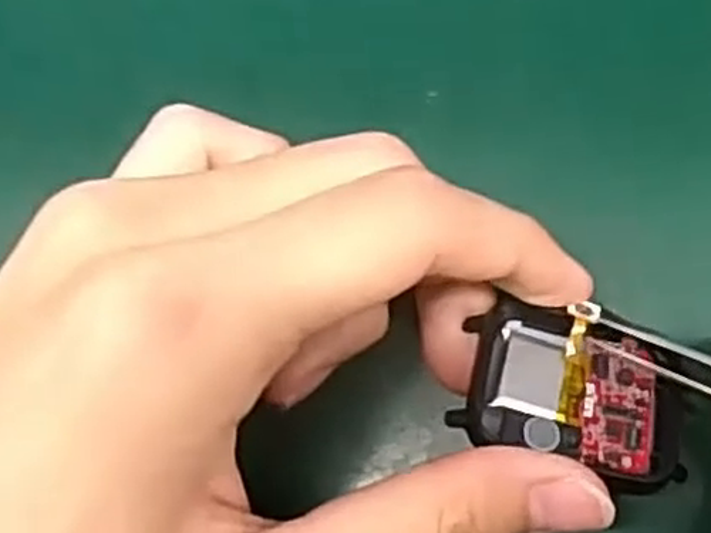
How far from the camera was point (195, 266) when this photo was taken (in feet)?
0.51

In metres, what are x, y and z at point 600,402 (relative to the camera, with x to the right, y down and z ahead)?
(0.050, 0.028, 0.196)

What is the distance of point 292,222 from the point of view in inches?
6.45

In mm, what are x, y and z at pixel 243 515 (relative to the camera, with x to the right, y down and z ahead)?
(-19, 43, 175)

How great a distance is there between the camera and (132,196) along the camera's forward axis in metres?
0.17

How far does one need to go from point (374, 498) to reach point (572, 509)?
36 mm

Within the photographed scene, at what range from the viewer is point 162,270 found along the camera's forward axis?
0.15m

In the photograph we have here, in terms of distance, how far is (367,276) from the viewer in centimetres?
16.8

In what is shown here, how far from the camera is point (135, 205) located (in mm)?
172

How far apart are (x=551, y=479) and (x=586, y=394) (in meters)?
0.03

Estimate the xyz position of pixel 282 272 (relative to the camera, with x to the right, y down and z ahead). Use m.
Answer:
(-0.010, 0.002, 0.161)

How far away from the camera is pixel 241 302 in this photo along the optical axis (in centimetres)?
15.8

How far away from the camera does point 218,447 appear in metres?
0.16

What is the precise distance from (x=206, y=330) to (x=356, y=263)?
27mm

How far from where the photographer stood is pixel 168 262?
0.507 feet
